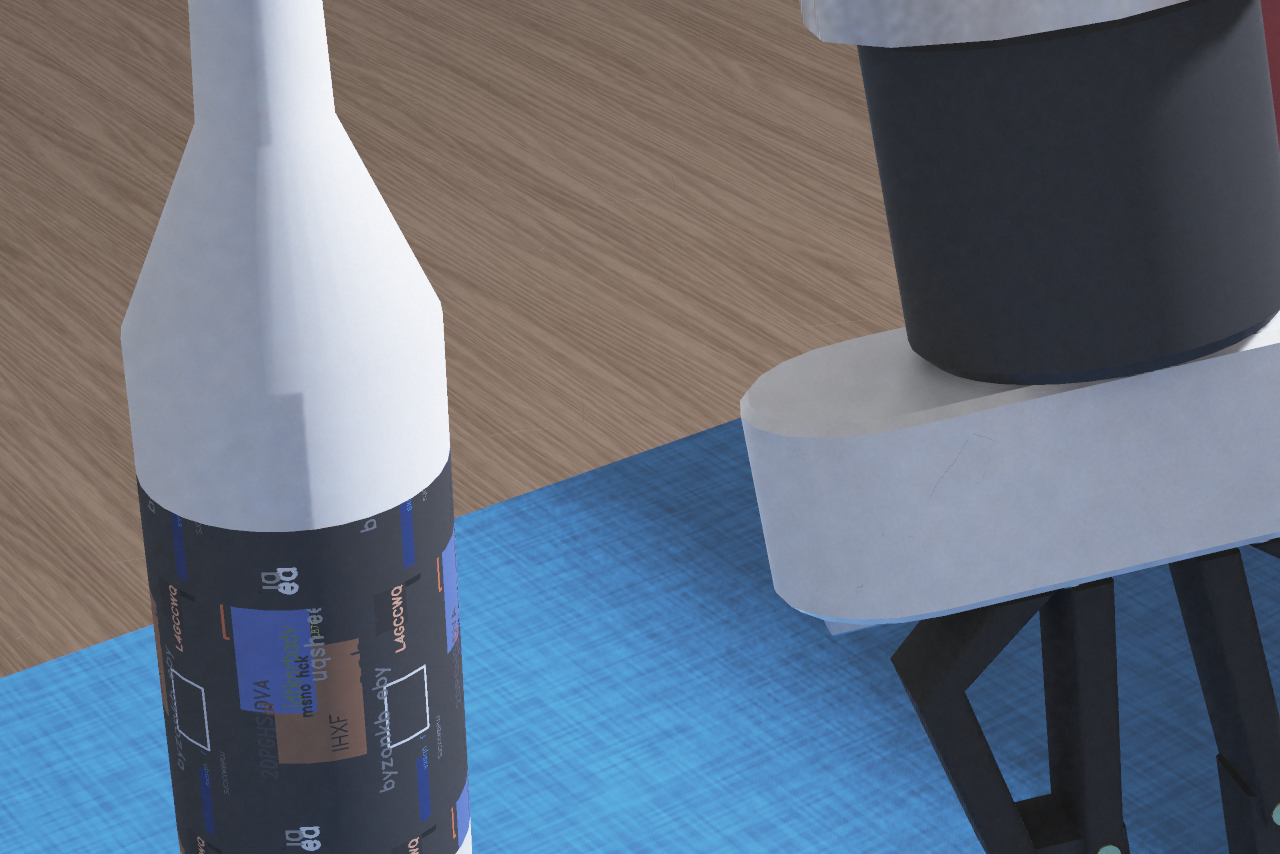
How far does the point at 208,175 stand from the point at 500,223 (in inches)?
85.52

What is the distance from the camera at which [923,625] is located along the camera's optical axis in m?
0.505

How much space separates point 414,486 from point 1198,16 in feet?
0.877

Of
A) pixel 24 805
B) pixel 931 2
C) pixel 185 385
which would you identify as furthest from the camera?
pixel 24 805

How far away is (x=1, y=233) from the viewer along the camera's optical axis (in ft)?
9.138

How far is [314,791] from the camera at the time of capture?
0.673 meters

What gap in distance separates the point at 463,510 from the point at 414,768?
5.223 ft

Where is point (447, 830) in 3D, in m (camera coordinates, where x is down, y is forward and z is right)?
(0.103, 0.703, -0.049)

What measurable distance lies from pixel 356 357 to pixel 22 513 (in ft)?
5.625

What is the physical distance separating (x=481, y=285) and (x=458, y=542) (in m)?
1.740

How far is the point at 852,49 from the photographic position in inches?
126.54

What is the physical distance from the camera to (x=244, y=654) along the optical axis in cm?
65.6

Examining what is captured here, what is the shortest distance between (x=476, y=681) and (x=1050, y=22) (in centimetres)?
46.5

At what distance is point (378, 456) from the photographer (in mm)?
639

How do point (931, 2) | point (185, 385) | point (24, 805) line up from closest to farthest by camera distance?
point (931, 2) → point (185, 385) → point (24, 805)

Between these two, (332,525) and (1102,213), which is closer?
(1102,213)

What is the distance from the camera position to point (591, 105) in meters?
3.070

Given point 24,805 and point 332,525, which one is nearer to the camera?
point 332,525

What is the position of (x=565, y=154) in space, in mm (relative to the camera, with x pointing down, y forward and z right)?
(-291, 2946, -79)

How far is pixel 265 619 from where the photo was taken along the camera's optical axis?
25.58 inches

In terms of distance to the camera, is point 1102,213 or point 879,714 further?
point 879,714

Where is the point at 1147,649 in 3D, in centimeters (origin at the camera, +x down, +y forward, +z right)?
(7.0, 86.5, 15.9)

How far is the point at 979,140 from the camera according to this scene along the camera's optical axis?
44.5cm
